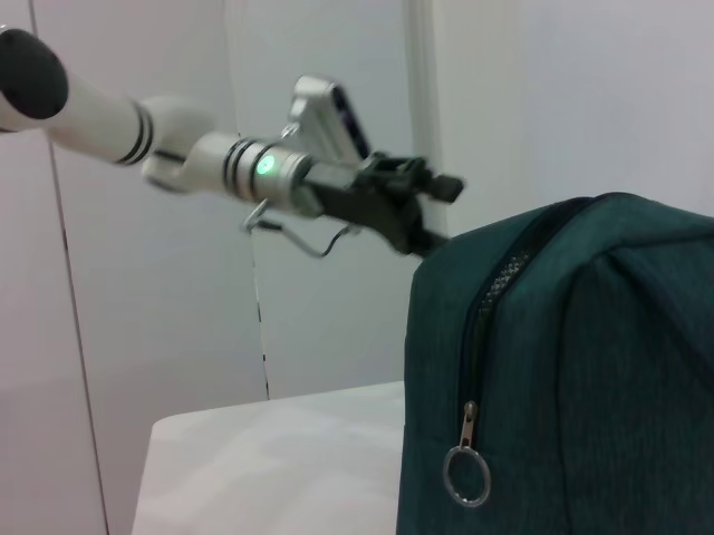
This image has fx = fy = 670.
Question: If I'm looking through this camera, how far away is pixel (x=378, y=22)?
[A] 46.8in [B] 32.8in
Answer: [A] 46.8in

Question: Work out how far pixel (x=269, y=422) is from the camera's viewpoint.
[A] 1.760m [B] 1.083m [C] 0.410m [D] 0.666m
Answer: [D] 0.666m

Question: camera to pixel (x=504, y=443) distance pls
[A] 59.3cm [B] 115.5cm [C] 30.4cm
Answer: [C] 30.4cm

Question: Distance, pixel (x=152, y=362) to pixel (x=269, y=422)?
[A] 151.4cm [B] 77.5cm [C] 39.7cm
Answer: [B] 77.5cm

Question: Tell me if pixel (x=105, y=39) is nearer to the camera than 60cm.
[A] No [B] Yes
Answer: [A] No

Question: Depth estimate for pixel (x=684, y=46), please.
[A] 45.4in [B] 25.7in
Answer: [B] 25.7in

